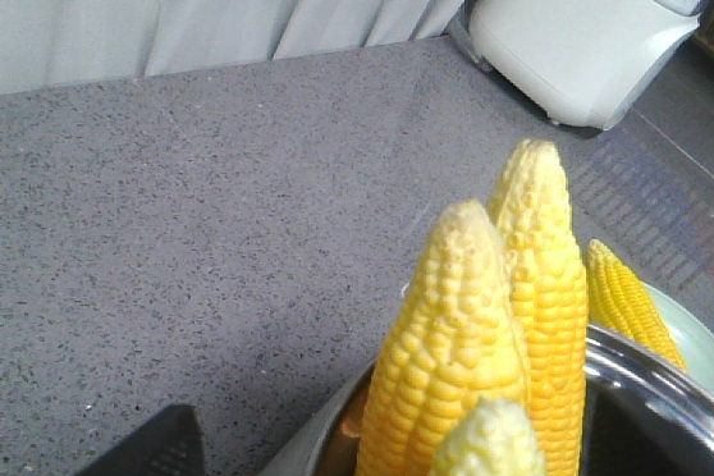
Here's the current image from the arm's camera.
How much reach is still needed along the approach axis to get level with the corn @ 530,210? about 6.9 centimeters
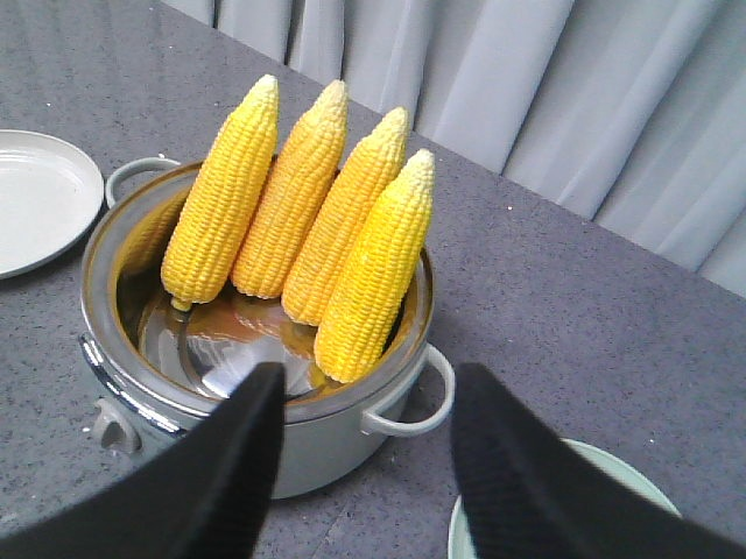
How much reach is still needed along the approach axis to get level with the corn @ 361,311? about 26.0 centimeters
